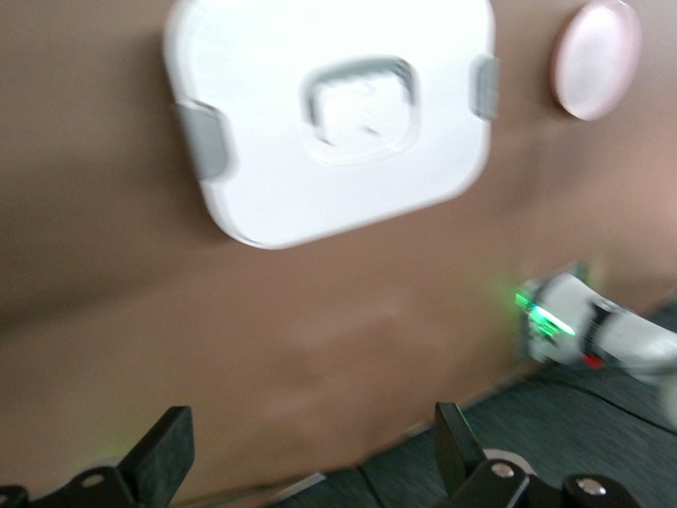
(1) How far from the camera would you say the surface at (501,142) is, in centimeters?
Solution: about 70 centimeters
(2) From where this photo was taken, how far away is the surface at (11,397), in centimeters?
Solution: about 52 centimeters
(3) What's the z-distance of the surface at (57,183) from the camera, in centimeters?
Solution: about 46 centimeters
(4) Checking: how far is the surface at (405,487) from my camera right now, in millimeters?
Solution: about 836 millimeters
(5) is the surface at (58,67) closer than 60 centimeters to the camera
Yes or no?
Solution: yes
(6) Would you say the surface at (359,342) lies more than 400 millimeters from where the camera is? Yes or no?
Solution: yes
